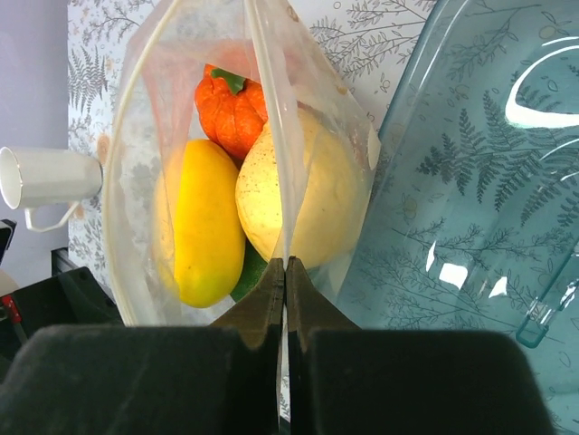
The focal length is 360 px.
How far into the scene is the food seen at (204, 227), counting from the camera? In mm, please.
About 208 millimetres
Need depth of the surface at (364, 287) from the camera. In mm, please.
About 317 millimetres
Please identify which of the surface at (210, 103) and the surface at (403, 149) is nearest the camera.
The surface at (210, 103)
